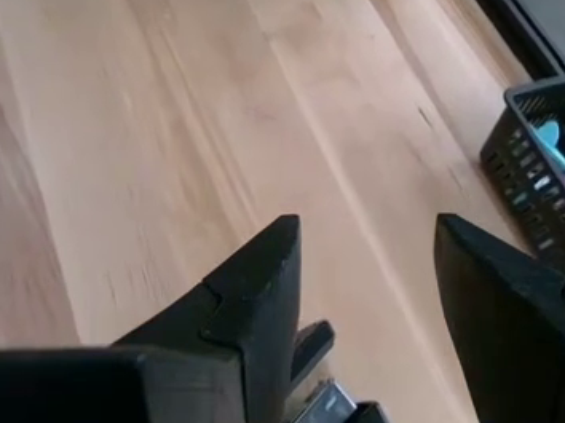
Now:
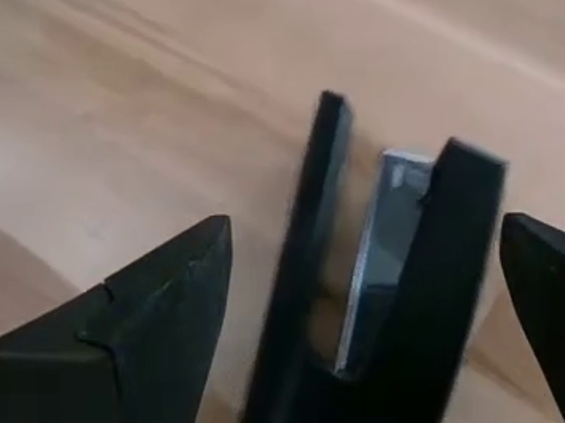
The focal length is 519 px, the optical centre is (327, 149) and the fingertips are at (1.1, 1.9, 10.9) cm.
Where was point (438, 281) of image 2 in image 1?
out of view
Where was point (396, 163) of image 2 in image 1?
[334, 392]
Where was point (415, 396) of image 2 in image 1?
out of view
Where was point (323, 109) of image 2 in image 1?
[314, 334]
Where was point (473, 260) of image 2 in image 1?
out of view
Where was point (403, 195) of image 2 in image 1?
[328, 417]
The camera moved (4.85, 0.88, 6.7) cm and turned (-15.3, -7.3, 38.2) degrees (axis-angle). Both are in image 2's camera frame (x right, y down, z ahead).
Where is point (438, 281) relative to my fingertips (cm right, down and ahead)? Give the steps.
In image 1: out of view, so can't triangulate
Depth by eye ~ 12.4 cm
Right of the camera = (x - centre x) * depth / focal length = (438 - 327) * 12.4 / 519 = 2.7 cm
Down from the camera = (y - centre y) * depth / focal length = (281 - 149) * 12.4 / 519 = 3.2 cm
From the fingertips = (right, down, depth) - fingertips = (2.7, 3.2, 12.4) - (1.1, 1.9, 10.9) = (1.6, 1.3, 1.5) cm
Would closing now pinch that exact spot? maybe
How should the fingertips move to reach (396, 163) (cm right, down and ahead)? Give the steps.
In image 1: (334, 392)
Lens distortion: small
Corrected for the turn = (334, 392) rotated by (15.3, 7.3, -38.2) degrees = (492, 179)
Parallax in x = 492 - 396 = 96 px
Pixels from centre = 492 - 327 = 165 px
Depth = (focal length * move right - pixels from centre * move ahead) / parallax = (519 * 4.85 - 165 * 6.7) / 96 = (2517.15 - 1105.5) / 96 = 1411.65 / 96 = 14.7 cm
Right of the camera = (x - centre x) * depth / focal length = (396 - 327) * 14.7 / 519 = 2.0 cm
Down from the camera = (y - centre y) * depth / focal length = (163 - 149) * 14.7 / 519 = 0.4 cm
From the fingertips = (right, down, depth) - fingertips = (2.0, 0.4, 14.7) - (1.1, 1.9, 10.9) = (0.9, -1.5, 3.8) cm
Would closing now pinch that exact spot? no
